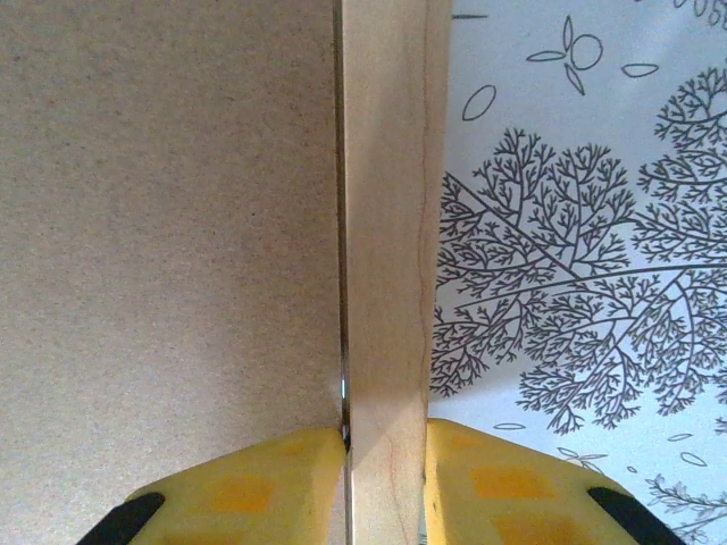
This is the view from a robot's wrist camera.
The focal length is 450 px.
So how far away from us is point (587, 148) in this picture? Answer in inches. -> 3.3
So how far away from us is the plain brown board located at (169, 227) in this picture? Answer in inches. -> 3.1
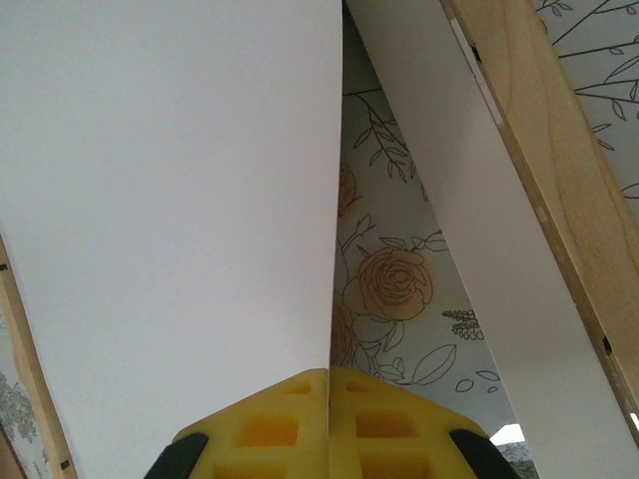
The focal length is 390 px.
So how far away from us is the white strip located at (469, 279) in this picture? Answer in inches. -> 4.8
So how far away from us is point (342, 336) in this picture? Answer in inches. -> 5.8
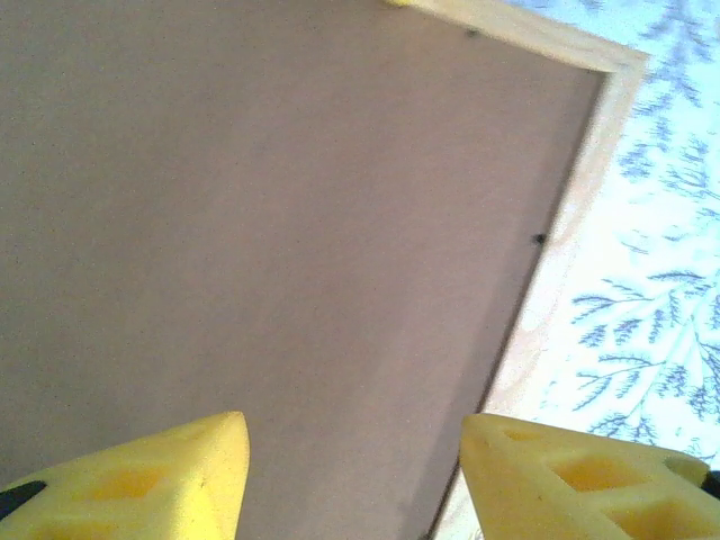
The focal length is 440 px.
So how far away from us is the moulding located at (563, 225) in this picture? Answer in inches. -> 8.5
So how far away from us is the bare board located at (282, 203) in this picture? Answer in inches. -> 8.6
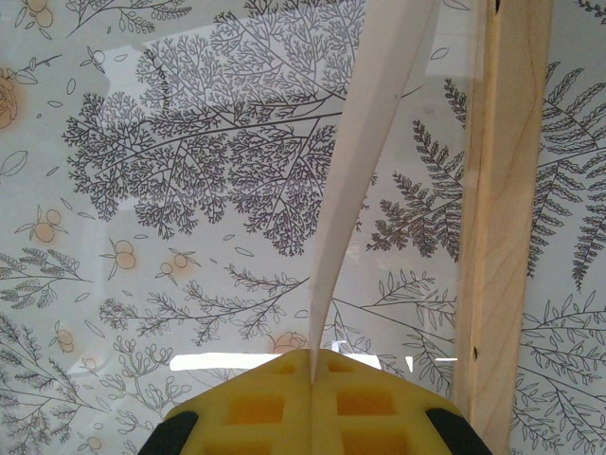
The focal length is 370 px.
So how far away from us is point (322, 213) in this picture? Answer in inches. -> 6.1
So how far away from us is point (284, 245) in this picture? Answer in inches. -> 6.5
